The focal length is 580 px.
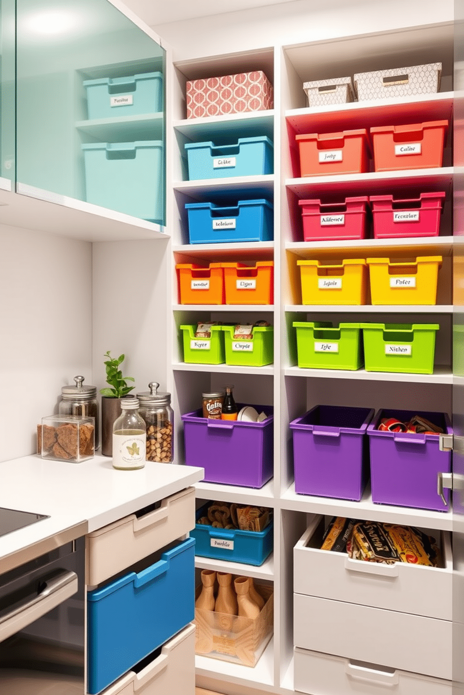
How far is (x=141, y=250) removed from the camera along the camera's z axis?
2.33m

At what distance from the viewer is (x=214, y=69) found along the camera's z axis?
92.4 inches

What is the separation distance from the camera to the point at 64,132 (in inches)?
67.8

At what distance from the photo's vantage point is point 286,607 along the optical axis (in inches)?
87.0

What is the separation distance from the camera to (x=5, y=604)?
116cm

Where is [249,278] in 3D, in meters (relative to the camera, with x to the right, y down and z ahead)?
(0.07, -0.26, 2.20)

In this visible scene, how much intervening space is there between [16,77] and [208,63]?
0.97m

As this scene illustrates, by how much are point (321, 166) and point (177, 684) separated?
1784 millimetres

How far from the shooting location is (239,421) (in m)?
2.21

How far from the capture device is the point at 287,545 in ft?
7.43

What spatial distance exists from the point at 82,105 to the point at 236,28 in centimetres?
73

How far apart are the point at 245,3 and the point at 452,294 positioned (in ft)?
4.36

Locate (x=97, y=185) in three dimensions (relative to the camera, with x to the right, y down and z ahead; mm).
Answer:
(-425, -513, 1845)

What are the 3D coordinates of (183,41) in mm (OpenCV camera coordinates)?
(-185, -1170, 2227)

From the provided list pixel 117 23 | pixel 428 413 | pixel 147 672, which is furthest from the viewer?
pixel 428 413

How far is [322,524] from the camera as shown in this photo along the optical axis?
249cm

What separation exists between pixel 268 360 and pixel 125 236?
0.74 m

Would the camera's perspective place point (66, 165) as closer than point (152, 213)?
Yes

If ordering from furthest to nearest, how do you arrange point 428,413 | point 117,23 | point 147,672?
point 428,413
point 117,23
point 147,672

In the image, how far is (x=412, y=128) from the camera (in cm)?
200

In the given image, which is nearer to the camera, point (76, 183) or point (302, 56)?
point (76, 183)

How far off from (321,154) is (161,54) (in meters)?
0.71

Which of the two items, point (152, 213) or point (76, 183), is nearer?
point (76, 183)
